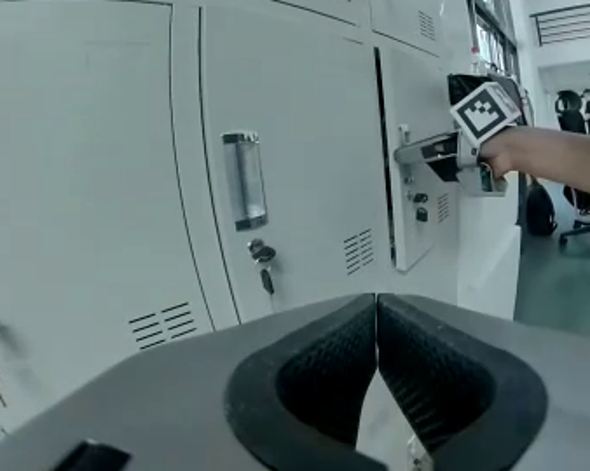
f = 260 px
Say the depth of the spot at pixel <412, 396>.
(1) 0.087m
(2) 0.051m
(1) 0.087m

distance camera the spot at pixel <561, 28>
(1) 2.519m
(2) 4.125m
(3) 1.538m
(1) 2.519m

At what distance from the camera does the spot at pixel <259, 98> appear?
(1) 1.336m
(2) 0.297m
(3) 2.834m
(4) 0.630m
(2) 0.297m

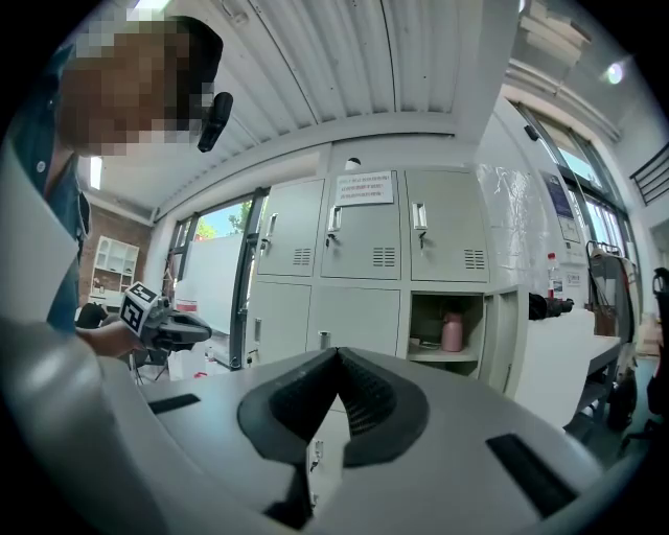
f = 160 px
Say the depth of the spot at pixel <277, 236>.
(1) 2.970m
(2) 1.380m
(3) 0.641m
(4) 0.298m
(3) 0.641m

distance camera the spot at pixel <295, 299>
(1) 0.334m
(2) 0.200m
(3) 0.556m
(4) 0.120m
(3) 0.556m

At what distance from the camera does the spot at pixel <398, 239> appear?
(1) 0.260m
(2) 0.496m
(2) 0.496m

